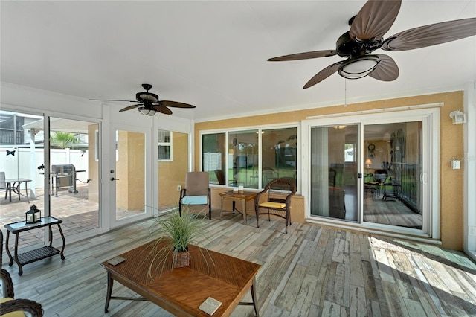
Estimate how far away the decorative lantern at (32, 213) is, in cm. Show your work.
Edges: (33, 204), (33, 223)
Actual size: about 26.1 cm
Size in the image = 223 - 204 = 19 px
Focal length: about 200 px
Depth = focal length * actual size / size in the image = 200 * 26.1 / 19 = 274.7 cm
